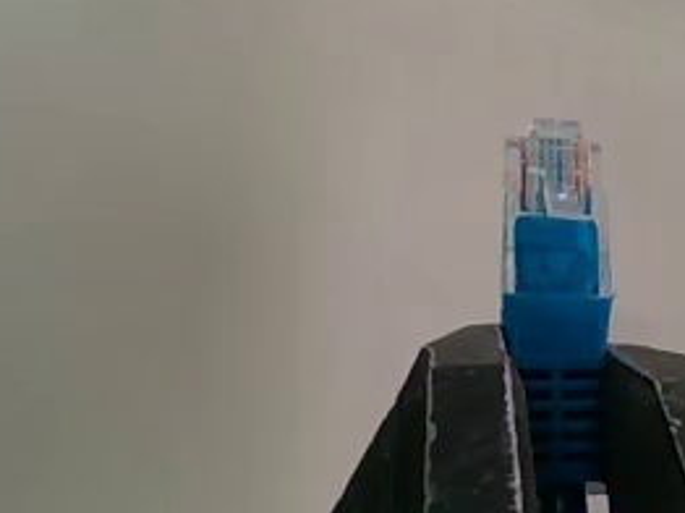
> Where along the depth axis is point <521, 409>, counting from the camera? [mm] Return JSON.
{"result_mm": 79}
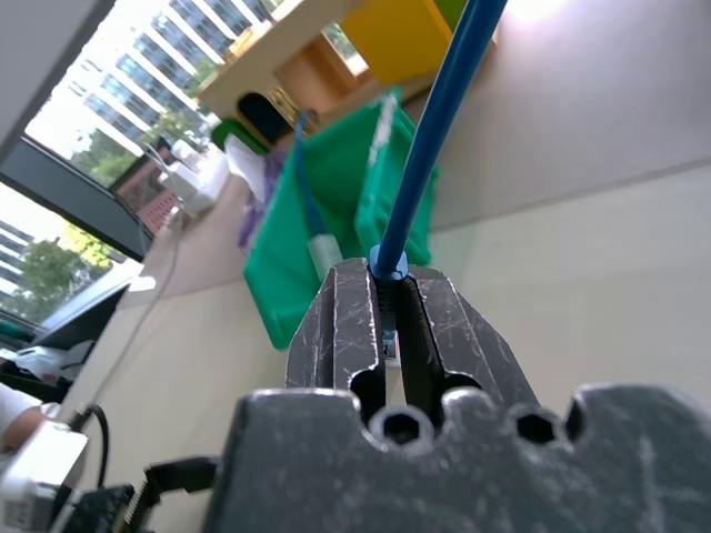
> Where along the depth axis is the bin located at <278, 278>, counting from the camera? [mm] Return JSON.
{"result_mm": 324}
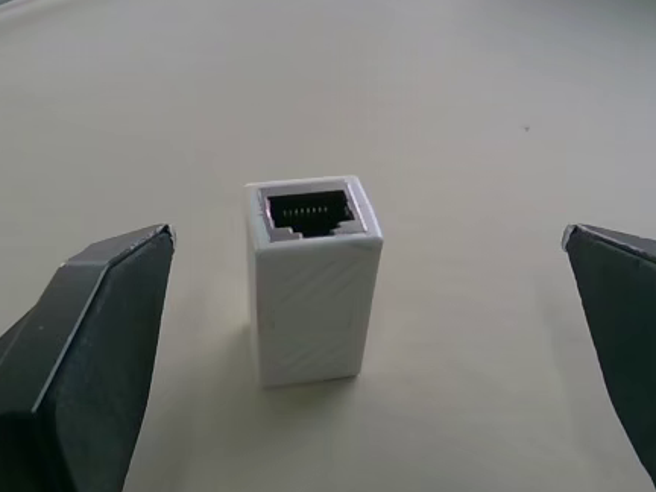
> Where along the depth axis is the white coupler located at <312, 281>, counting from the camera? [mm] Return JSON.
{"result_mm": 103}
